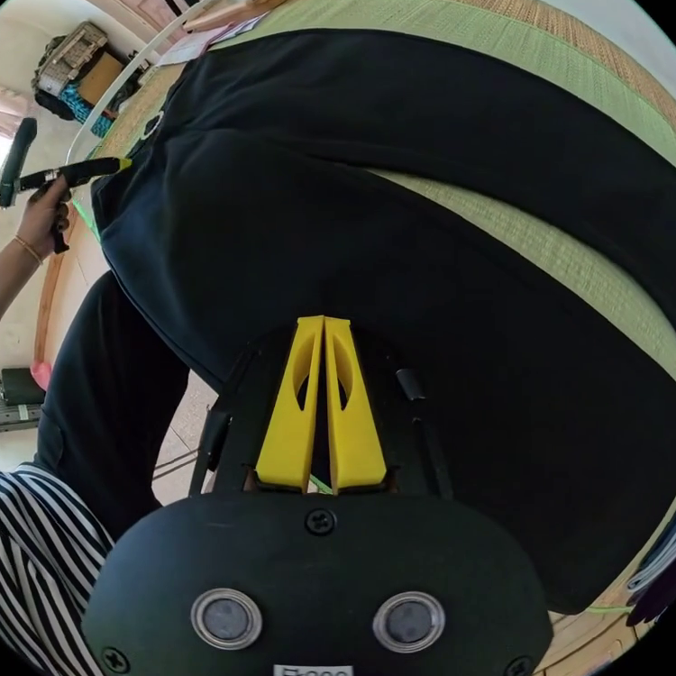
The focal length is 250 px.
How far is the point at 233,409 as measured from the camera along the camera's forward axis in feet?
0.242

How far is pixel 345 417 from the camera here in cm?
7.5

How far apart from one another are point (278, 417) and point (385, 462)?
34 mm

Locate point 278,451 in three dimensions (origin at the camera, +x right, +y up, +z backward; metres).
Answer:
(-0.016, -0.032, -0.065)

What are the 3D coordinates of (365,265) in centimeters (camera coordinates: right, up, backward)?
(1.5, 4.0, -13.4)

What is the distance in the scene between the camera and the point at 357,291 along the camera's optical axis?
0.135 meters

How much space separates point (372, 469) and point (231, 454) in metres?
0.039

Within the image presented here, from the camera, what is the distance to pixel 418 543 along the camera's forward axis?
0.042m

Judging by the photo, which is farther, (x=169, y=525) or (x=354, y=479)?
(x=354, y=479)

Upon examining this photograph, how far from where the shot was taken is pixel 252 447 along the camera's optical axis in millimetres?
65

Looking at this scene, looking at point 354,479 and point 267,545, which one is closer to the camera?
point 267,545

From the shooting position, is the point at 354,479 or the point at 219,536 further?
the point at 354,479

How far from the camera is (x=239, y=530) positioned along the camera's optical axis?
0.042 meters

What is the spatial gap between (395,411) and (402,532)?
0.127ft

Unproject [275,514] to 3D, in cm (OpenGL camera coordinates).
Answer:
(-1.3, -3.8, -4.6)

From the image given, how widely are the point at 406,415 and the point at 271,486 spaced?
0.046 meters

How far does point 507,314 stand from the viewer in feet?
0.390

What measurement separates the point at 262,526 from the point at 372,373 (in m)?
0.061

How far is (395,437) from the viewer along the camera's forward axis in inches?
2.78

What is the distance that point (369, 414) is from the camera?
77mm
